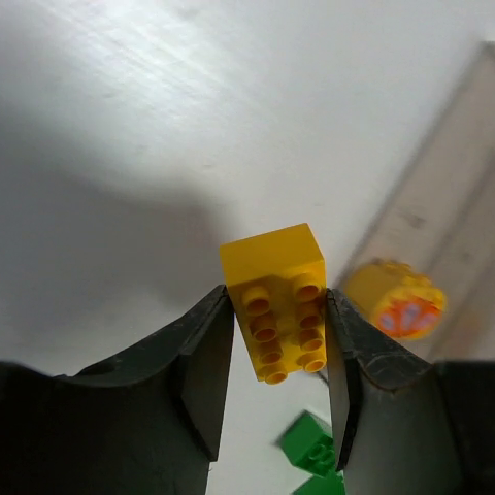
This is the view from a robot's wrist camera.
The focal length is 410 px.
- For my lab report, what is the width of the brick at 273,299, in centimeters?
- 3.0 centimeters, roughly.
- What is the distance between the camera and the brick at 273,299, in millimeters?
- 132 millimeters, roughly.
